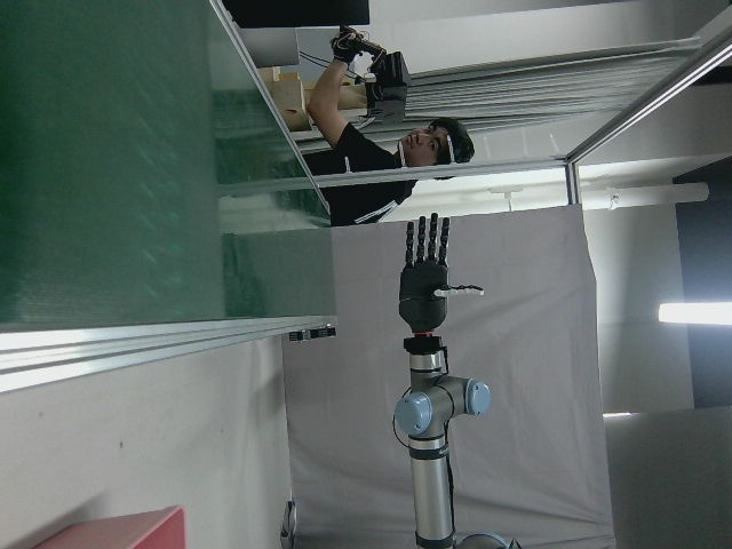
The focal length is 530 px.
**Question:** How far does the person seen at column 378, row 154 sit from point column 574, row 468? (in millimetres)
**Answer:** Around 1150 millimetres

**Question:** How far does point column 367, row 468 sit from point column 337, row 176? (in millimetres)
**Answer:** Around 895 millimetres

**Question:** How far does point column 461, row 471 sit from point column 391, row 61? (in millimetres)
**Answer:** Around 1367 millimetres

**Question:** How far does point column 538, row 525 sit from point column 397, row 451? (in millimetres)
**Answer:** Around 459 millimetres

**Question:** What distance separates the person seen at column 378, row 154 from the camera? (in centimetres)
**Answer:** Around 177 centimetres

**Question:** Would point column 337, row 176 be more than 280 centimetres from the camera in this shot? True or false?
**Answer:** False

